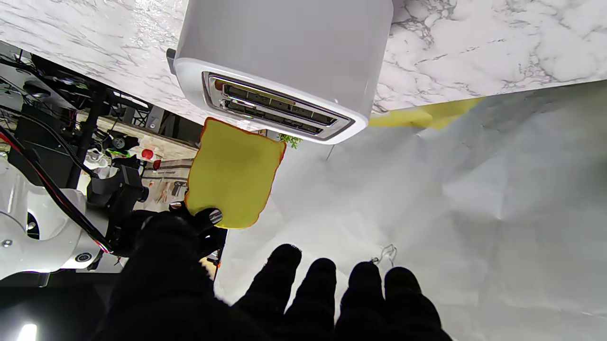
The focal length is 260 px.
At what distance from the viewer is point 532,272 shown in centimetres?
55.5

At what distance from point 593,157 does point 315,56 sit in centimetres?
71.3

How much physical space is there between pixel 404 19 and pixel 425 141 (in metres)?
0.555

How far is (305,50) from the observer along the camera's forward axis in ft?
0.835

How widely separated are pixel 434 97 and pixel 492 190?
362 millimetres

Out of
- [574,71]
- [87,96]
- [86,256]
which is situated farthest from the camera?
[87,96]

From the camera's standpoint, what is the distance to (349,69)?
27.0cm

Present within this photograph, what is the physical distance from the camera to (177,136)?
1.698 m

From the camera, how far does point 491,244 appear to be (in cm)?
64.0

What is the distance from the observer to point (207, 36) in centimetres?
23.6

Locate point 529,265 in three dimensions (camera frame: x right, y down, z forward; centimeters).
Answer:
(51.1, 18.7, 56.4)

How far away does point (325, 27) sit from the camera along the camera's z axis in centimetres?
26.0

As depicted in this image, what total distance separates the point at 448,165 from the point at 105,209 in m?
0.841

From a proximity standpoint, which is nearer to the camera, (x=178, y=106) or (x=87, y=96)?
(x=178, y=106)

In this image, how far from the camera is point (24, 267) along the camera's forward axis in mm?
213

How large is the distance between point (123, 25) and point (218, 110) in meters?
0.327

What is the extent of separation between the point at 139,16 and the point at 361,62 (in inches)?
16.60

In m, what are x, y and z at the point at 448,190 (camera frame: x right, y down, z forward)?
(0.448, 0.028, 0.770)

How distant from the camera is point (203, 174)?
1.040ft

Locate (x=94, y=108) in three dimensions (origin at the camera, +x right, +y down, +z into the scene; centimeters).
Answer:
(-92.3, -33.0, 116.6)

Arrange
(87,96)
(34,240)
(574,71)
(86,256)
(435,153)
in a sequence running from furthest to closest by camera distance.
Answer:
1. (87,96)
2. (435,153)
3. (574,71)
4. (86,256)
5. (34,240)

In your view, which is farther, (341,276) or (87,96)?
(87,96)
